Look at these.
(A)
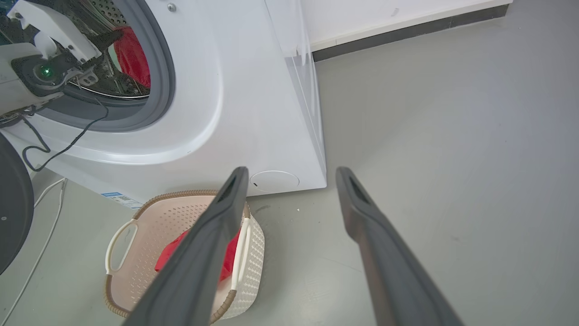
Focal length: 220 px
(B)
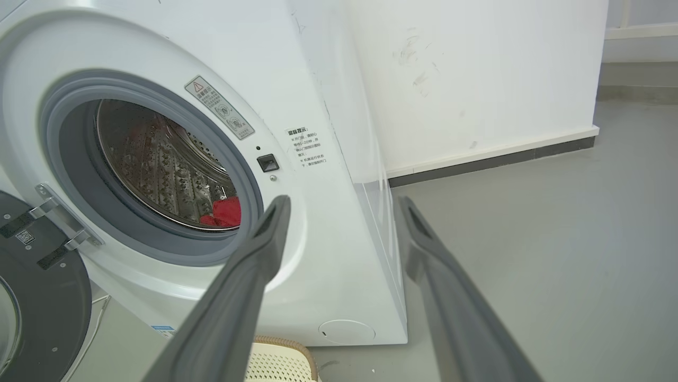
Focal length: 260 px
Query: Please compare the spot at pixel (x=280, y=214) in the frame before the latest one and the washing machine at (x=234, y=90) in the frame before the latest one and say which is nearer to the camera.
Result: The washing machine at (x=234, y=90) in the frame before the latest one.
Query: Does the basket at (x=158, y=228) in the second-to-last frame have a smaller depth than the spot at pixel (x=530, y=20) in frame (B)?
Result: Yes.
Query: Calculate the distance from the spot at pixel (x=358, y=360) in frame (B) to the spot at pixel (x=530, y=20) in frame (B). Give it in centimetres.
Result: Roughly 96.5 cm.
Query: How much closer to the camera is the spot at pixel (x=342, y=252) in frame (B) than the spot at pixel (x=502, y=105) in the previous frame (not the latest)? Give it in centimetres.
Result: 17.5 cm.
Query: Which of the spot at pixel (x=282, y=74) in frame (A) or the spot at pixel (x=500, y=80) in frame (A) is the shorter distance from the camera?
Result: The spot at pixel (x=282, y=74) in frame (A).
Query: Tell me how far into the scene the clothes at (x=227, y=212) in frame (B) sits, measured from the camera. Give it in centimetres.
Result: Roughly 64.4 cm.
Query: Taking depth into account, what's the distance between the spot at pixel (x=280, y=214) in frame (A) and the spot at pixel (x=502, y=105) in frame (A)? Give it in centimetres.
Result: Roughly 65.8 cm.
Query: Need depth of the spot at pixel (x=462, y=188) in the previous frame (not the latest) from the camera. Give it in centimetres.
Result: Roughly 48.8 cm.
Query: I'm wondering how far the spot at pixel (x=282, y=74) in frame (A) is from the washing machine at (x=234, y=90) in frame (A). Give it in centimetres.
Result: Roughly 7.1 cm.
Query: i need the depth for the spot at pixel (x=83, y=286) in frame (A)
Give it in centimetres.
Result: Roughly 62.8 cm.
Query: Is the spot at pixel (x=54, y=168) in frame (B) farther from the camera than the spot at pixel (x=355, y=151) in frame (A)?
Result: No.
